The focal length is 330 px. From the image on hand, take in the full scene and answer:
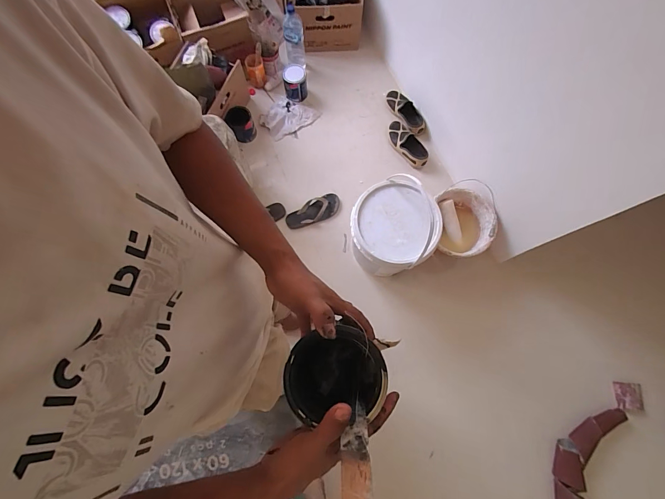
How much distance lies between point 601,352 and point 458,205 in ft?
2.566

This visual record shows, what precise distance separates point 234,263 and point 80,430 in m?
0.227

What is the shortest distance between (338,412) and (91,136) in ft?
0.979

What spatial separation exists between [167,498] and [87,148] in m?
0.350

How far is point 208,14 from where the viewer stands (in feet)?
5.343

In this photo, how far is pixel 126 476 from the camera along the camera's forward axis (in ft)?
0.852

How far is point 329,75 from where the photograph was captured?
1.702 metres

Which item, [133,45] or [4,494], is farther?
[133,45]

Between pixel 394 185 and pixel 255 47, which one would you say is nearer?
pixel 394 185

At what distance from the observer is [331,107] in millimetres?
1725

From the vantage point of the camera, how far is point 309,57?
1.688 m

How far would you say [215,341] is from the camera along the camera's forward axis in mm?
364

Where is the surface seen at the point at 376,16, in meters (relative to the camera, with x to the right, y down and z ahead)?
(0.191, -1.016, 1.462)

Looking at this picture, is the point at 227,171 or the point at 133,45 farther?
the point at 227,171

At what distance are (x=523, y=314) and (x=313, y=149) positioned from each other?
1.155m

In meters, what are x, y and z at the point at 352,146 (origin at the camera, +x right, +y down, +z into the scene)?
(0.096, -0.489, 1.585)

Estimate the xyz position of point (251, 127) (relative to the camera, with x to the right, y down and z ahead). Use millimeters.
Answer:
(-368, -552, 1518)

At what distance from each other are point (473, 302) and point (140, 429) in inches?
54.00

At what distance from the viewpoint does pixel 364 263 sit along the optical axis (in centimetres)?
145.4

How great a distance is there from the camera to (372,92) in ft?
5.354

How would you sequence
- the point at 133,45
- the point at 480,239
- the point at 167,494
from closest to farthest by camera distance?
the point at 133,45 → the point at 167,494 → the point at 480,239

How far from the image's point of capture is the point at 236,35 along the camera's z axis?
1.537 m

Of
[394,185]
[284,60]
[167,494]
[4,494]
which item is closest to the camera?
[4,494]
